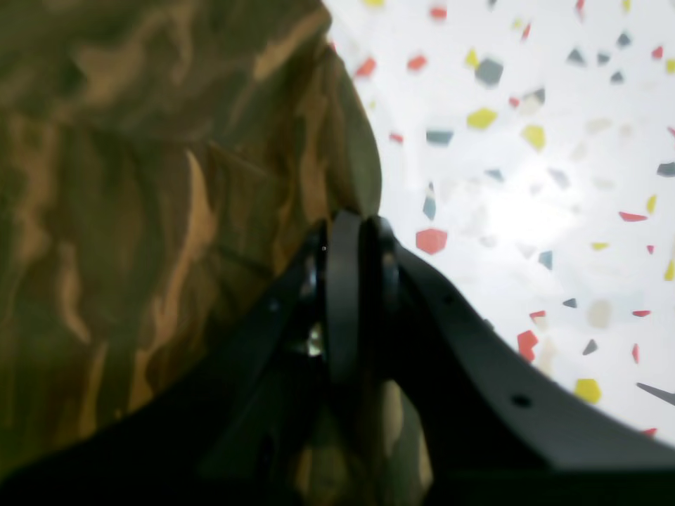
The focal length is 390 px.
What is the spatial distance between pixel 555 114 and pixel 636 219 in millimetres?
60

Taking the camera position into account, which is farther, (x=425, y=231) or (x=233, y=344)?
(x=425, y=231)

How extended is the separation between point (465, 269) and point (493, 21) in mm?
112

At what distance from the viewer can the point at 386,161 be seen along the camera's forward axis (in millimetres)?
167

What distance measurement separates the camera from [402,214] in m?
0.17

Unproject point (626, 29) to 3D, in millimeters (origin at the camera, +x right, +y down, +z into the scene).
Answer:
(134, -104, 170)

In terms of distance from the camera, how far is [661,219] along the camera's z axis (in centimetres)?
16.6

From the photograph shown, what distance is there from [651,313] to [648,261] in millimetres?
24

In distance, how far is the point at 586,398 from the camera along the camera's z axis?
162 millimetres

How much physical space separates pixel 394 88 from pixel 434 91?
18mm

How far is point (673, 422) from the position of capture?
162mm

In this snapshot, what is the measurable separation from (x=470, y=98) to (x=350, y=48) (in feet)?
0.19

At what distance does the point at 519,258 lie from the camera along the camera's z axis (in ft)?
0.54

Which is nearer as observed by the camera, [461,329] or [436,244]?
[461,329]

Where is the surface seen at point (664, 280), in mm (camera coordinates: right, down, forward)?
(148, 13, 165)

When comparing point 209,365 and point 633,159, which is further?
point 633,159

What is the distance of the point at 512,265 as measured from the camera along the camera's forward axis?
165 mm

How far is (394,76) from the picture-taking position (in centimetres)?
16.8

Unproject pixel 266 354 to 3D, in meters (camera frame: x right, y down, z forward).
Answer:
(-0.012, 0.018, 0.068)

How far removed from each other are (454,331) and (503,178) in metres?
0.12

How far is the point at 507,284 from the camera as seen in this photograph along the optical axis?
165mm
